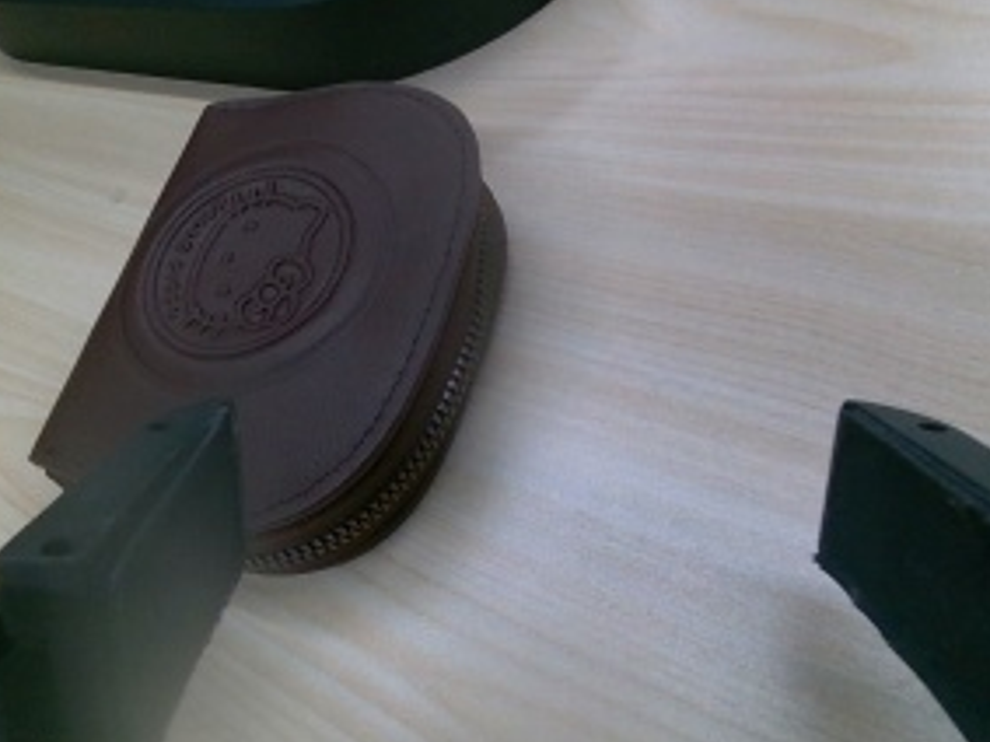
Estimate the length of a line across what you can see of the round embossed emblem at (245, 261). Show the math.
Actual span ≈ 4.8 cm
Edges: (166, 341), (324, 182)
Apparent span = √((324 − 166)² + (341 − 182)²) = 224 px
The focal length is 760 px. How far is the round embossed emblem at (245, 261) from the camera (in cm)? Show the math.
Distance from the camera = focal length × actual span ÷ apparent span = 760 × 4.8 ÷ 224 = 16.3 cm
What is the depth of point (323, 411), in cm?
13.9
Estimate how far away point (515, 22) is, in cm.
22.3
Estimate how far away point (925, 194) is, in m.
0.156
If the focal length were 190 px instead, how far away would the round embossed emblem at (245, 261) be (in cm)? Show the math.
Distance from the camera = focal length × actual span ÷ apparent span = 190 × 4.8 ÷ 224 = 4.1 cm
